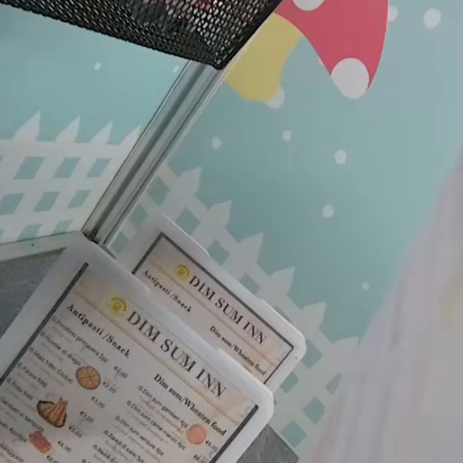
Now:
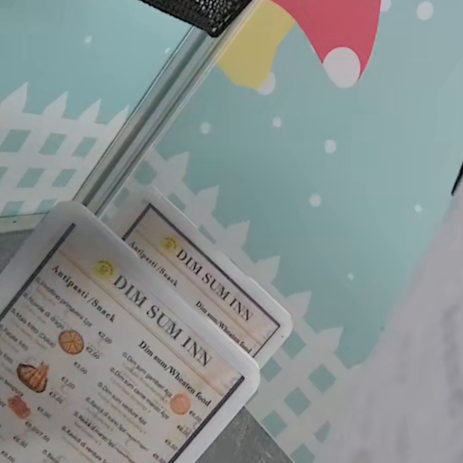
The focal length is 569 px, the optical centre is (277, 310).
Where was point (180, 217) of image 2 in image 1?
[191, 244]
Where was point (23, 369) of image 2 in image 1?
[42, 405]
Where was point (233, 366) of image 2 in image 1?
[246, 395]
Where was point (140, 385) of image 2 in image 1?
[156, 417]
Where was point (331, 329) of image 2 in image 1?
[346, 339]
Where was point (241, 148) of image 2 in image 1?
[252, 162]
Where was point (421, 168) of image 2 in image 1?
[433, 176]
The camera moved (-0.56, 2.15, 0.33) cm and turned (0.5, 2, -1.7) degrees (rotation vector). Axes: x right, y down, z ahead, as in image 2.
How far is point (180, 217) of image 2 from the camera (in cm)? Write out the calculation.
Match in image 1: (191, 244)
Lens distortion: small, but non-square pixels can throw off triangulation
Depth ≈ 45.7 cm
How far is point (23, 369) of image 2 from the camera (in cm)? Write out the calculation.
Match in image 1: (42, 405)
Lens distortion: small, but non-square pixels can throw off triangulation
Depth ≈ 36.6 cm
